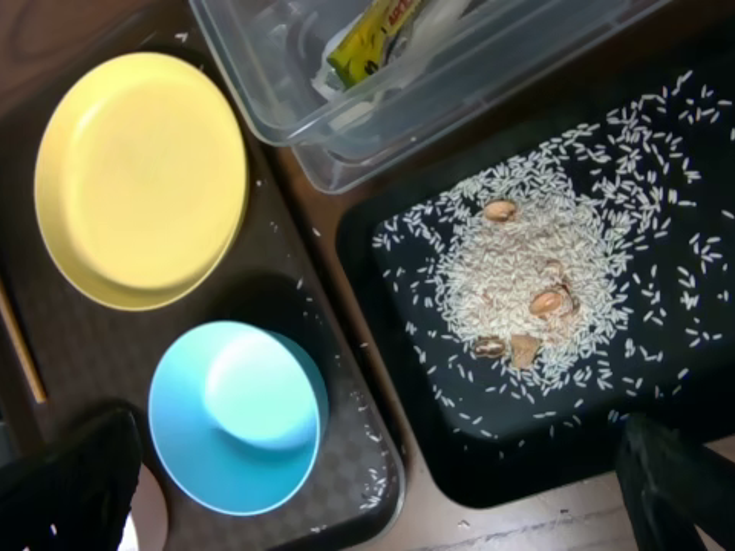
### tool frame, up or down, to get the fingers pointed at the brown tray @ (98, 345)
down

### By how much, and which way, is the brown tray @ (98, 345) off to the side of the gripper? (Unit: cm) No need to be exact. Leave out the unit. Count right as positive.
-22

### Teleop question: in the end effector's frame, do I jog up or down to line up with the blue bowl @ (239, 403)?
down

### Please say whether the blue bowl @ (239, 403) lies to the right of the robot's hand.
no

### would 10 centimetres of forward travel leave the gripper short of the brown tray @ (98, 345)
yes

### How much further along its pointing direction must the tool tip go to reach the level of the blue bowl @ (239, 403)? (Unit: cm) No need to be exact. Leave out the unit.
21

